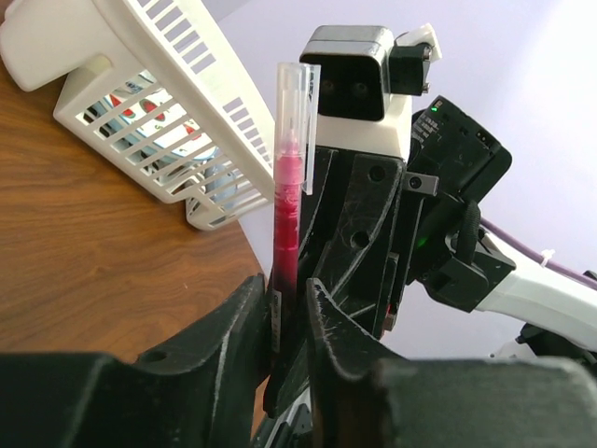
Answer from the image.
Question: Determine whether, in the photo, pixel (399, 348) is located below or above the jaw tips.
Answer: Below

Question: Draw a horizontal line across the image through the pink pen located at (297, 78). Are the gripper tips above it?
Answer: No

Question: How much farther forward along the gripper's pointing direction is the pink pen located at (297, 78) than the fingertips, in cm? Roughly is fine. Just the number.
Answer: 4

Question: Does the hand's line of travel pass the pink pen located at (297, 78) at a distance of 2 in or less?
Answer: No

